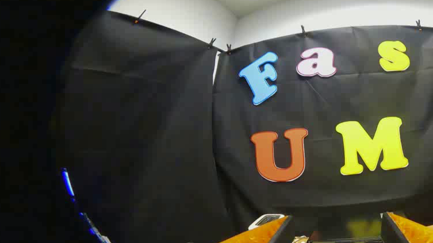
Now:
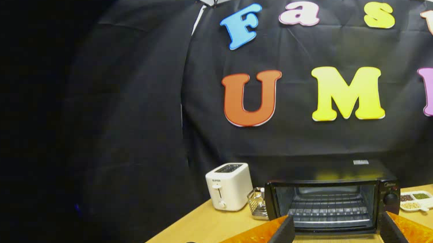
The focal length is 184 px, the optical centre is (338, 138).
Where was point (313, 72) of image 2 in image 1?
[338, 128]
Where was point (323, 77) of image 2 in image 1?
[347, 133]
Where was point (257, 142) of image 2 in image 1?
[292, 195]
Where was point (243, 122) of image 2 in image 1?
[277, 178]
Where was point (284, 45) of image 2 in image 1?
[306, 100]
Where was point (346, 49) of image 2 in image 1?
[366, 99]
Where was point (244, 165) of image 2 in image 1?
[281, 216]
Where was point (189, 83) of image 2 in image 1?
[217, 137]
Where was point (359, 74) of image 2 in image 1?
[381, 126]
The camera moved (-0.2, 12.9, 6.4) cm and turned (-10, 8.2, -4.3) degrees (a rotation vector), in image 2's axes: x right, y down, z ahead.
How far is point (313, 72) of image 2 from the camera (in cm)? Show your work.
Same point in image 1: (338, 128)
Lens distortion: too large to triangulate
Depth ≈ 81.6 cm
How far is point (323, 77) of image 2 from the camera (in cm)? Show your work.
Same point in image 1: (347, 133)
Lens distortion: too large to triangulate
Depth ≈ 82.4 cm
